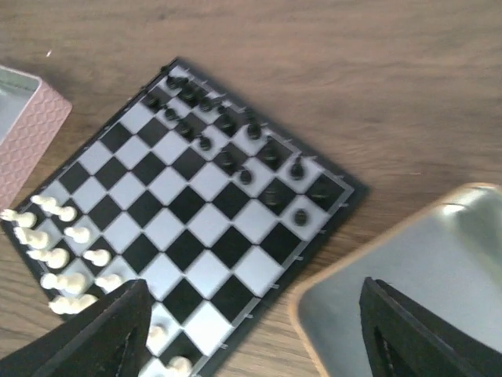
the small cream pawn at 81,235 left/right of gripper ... left
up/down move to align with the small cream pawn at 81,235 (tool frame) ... down 3.9in
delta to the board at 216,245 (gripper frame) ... left 1.3in / down 3.8in / forward 6.4in
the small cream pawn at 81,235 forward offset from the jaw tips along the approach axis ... 7.1in
